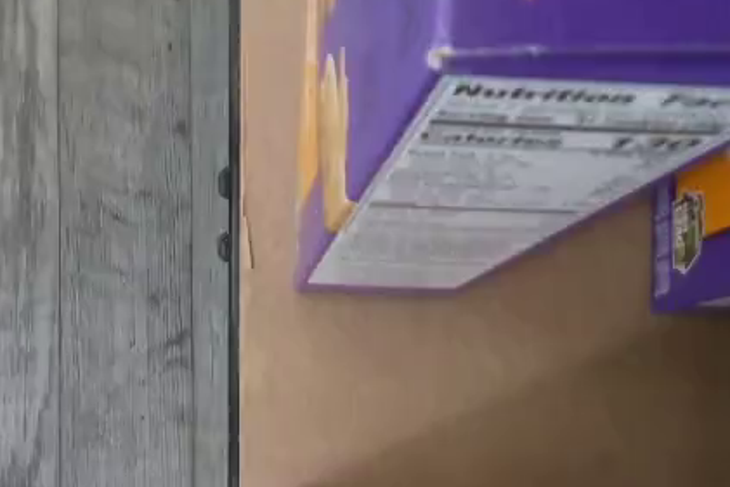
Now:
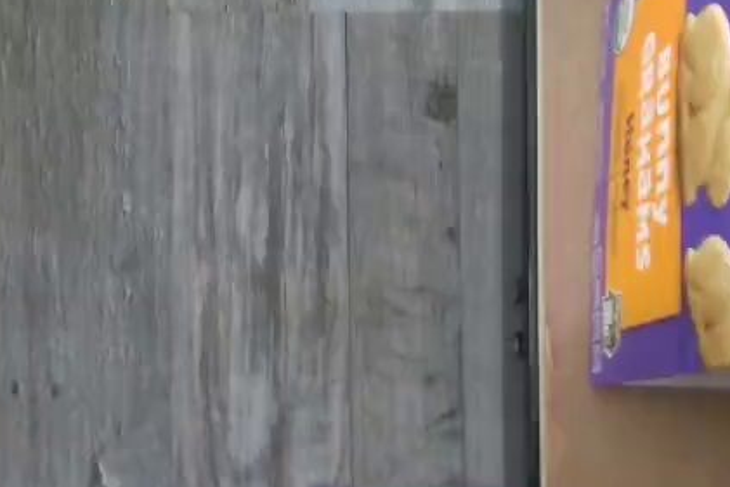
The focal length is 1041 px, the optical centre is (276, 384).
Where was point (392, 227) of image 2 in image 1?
[111, 120]
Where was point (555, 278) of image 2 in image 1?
[256, 163]
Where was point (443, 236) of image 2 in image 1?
[171, 132]
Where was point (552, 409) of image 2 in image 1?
[250, 321]
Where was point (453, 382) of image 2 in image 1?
[181, 302]
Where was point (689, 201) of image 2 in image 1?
[319, 19]
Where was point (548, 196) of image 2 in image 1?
[249, 64]
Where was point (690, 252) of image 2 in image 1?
[318, 83]
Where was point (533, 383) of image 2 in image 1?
[232, 291]
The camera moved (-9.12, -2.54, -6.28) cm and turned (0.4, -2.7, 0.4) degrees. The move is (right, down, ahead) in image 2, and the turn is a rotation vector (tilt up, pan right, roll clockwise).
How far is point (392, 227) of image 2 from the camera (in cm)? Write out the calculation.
In image 1: (111, 120)
Lens distortion: small
Without the rotation = (111, 120) rotated by (-0.4, 2.7, -0.4) degrees = (159, 130)
Disparity in x = 159 - 392 = -233 px
Pixels from centre = 159 - 276 = -117 px
Depth = (focal length × move right - pixels from centre × move ahead) / disparity = (1041 × (-9.12) - (-117) × (-6.28)) / (-233) = (-9493.92 - 734.76) / (-233) = -10228.68 / (-233) = 43.9 cm
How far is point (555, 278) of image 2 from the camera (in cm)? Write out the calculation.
In image 1: (256, 163)
Lens distortion: small
Without the rotation = (256, 163) rotated by (-0.4, 2.7, -0.4) degrees = (304, 171)
Disparity in x = 304 - 555 = -251 px
Pixels from centre = 304 - 276 = 28 px
Depth = (focal length × move right - pixels from centre × move ahead) / disparity = (1041 × (-9.12) - 28 × (-6.28)) / (-251) = (-9493.92 - (-175.84)) / (-251) = -9318.08 / (-251) = 37.1 cm
